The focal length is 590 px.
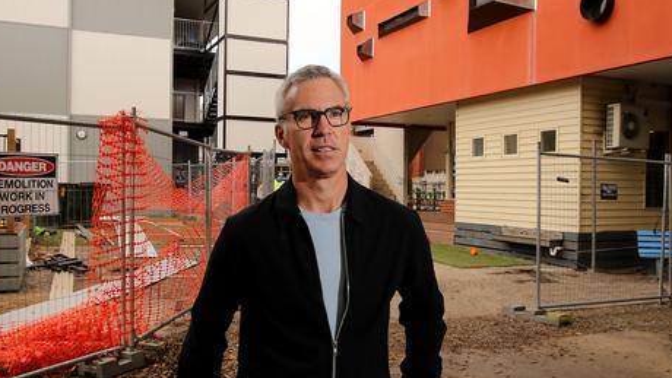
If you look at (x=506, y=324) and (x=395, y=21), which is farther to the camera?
(x=395, y=21)

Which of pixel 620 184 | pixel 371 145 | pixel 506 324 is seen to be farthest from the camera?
pixel 371 145

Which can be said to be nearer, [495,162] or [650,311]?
[650,311]

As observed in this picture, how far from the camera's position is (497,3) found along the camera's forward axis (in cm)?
1324

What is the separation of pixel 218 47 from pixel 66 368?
992 inches

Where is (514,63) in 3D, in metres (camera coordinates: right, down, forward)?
(4.10, -2.88, 13.63)

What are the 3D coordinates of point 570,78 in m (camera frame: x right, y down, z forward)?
(4.89, -2.32, 12.44)

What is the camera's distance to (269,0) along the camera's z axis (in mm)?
29133

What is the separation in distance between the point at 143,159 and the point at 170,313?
2.26 meters

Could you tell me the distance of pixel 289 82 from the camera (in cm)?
184

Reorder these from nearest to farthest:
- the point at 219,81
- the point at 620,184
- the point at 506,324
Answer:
the point at 506,324, the point at 620,184, the point at 219,81

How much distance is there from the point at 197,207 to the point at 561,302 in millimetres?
5556

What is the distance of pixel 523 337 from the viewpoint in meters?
7.06

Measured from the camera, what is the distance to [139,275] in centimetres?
617

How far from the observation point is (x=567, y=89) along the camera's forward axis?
12791 mm

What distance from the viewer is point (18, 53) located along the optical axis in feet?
76.7

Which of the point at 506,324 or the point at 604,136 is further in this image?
the point at 604,136

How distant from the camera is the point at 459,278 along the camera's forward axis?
1141 cm

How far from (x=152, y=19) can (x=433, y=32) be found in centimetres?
1505

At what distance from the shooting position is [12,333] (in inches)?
239

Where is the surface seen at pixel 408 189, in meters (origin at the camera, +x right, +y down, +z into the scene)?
(2.57, 0.00, 21.05)

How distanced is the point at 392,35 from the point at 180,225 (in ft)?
40.3

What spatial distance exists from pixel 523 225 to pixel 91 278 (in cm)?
1049
